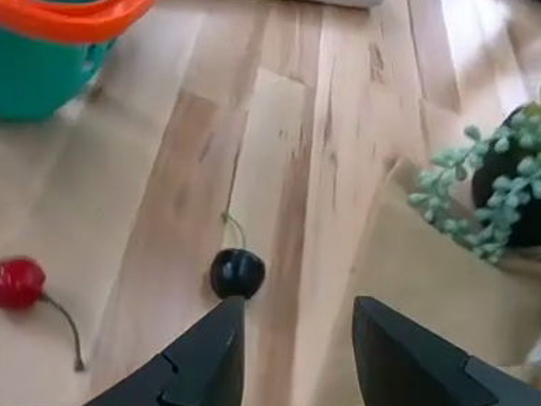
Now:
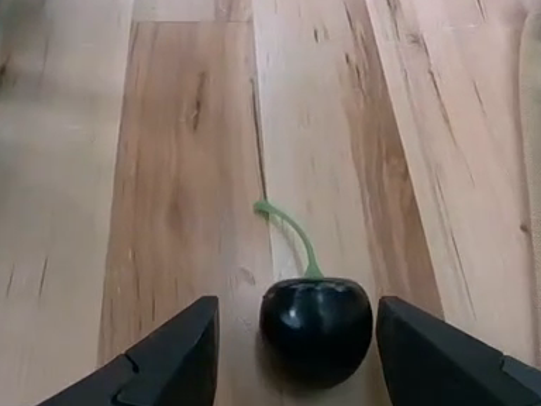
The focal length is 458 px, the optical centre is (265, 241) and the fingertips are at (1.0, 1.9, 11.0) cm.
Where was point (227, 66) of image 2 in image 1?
[226, 134]
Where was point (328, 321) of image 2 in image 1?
[246, 269]
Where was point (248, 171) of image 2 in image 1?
[223, 193]
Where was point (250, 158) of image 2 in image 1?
[225, 187]
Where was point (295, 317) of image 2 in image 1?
[229, 267]
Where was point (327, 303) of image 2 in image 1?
[247, 265]
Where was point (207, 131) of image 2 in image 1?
[206, 165]
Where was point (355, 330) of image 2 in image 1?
[256, 278]
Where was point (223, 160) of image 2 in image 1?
[211, 182]
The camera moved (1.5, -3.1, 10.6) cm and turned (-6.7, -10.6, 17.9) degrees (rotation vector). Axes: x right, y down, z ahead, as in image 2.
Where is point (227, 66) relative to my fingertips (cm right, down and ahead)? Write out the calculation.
Same point in image 1: (226, 134)
Lens distortion: small
Corrected for the turn = (226, 134) rotated by (6.7, 10.6, -17.9) degrees = (269, 82)
Disparity in x = 269 - 227 = 42 px
Pixels from centre = 269 - 265 = 4 px
Depth = (focal length * move right - pixels from centre * move ahead) / disparity = (458 * 1.5 - 4 * 10.6) / 42 = (687 - 42.4) / 42 = 644.6 / 42 = 15.3 cm
Right of the camera = (x - centre x) * depth / focal length = (227 - 265) * 15.3 / 458 = -1.3 cm
Down from the camera = (y - centre y) * depth / focal length = (66 - 241) * 15.3 / 458 = -5.8 cm
Offset = (right, down, depth) - fingertips = (-1.3, -5.8, 15.3) - (1.0, 1.9, 11.0) = (-2.3, -7.7, 4.3) cm
Would closing now pinch that exact spot? no
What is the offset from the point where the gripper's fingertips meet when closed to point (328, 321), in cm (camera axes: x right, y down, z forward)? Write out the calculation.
Same point in image 1: (246, 269)
Lens distortion: small
Corrected for the turn = (246, 269) rotated by (6.7, 10.6, -17.9) degrees = (331, 207)
Disparity in y = 207 - 321 = -114 px
Pixels from centre = 207 - 241 = -34 px
Depth = (focal length * move down - pixels from centre * move ahead) / disparity = (458 * (-3.1) - (-34) * 10.6) / (-114) = (-1419.8 - (-360.4)) / (-114) = -1059.4 / (-114) = 9.3 cm
Right of the camera = (x - centre x) * depth / focal length = (328 - 265) * 9.3 / 458 = 1.3 cm
Down from the camera = (y - centre y) * depth / focal length = (321 - 241) * 9.3 / 458 = 1.6 cm
Offset = (right, down, depth) - fingertips = (1.3, 1.6, 9.3) - (1.0, 1.9, 11.0) = (0.3, -0.3, -1.7) cm
Would closing now pinch that exact spot? yes
